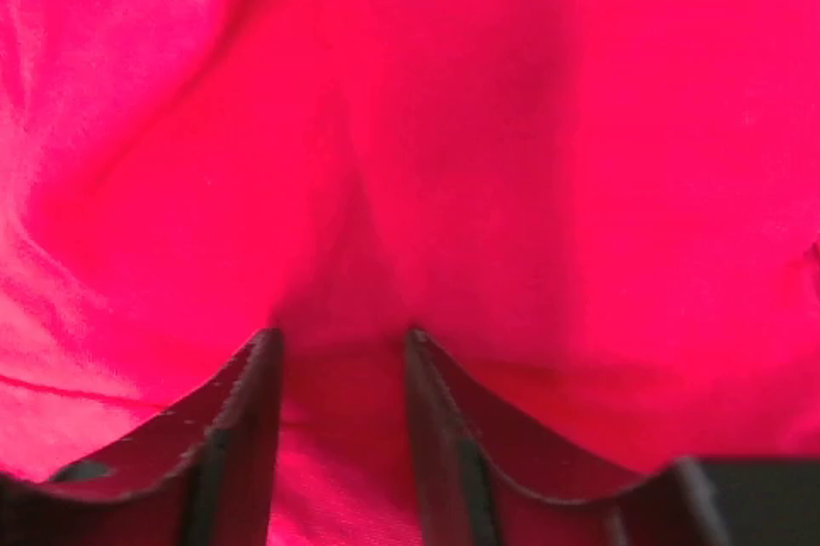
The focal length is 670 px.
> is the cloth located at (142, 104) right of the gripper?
no
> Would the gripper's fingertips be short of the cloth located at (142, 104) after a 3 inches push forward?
no
